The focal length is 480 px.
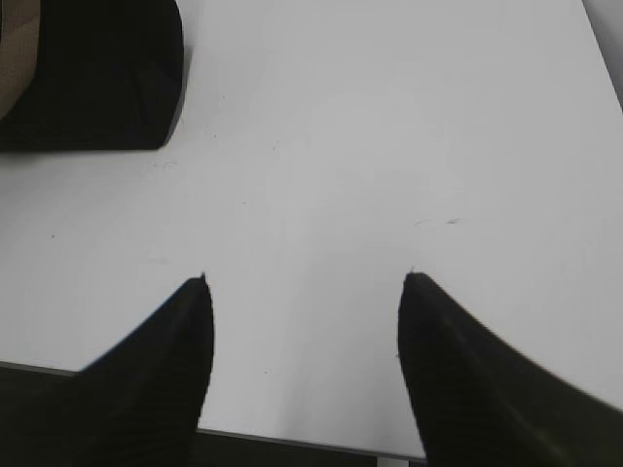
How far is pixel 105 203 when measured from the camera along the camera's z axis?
384 mm

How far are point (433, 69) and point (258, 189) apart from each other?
0.731 ft

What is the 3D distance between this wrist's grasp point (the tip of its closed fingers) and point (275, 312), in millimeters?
231

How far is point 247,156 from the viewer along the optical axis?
0.415 metres

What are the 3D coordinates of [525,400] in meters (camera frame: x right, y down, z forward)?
(0.030, 0.026, 0.069)

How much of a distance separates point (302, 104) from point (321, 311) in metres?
0.202

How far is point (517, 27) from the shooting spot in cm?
51.6

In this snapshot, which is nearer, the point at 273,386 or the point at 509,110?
the point at 273,386

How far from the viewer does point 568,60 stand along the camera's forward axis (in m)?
0.491

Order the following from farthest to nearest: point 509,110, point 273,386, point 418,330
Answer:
point 509,110 → point 273,386 → point 418,330

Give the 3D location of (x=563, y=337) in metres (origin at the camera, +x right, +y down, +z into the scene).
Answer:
(0.178, 0.087, 0.344)

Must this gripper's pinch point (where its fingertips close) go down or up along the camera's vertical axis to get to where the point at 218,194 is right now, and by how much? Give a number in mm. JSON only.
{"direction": "up", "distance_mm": 43}

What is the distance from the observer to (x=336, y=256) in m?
0.371

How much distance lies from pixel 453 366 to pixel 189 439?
0.056 metres

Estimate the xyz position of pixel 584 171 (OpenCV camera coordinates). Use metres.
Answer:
(0.236, -0.038, 0.420)

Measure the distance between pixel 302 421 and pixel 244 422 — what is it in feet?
0.121

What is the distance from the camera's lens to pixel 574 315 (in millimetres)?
352

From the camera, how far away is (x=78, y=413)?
0.218ft

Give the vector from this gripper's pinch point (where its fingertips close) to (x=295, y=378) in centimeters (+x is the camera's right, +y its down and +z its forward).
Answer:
(-1.1, 8.5, 20.3)

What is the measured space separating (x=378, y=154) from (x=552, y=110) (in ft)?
0.584

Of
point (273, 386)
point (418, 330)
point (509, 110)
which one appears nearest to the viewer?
point (418, 330)

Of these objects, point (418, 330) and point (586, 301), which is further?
point (586, 301)

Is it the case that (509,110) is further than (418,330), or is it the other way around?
(509,110)

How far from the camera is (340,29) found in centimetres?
50.4

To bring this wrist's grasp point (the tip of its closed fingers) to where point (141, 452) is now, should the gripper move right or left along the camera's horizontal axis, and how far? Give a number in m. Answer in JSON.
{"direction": "left", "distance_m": 0.024}

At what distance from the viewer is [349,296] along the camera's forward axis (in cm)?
35.5

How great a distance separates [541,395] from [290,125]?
38.4 centimetres
